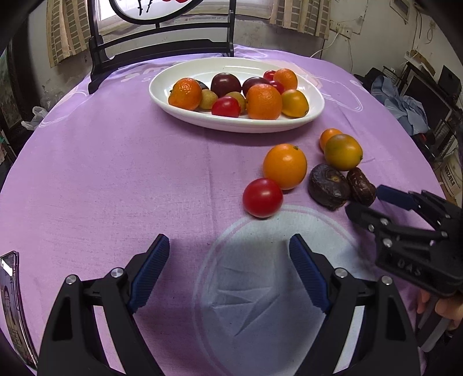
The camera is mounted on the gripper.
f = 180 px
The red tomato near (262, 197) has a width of 1.1 inches.
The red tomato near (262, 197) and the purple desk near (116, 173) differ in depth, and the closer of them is the red tomato.
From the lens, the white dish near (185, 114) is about 6.2 inches away.
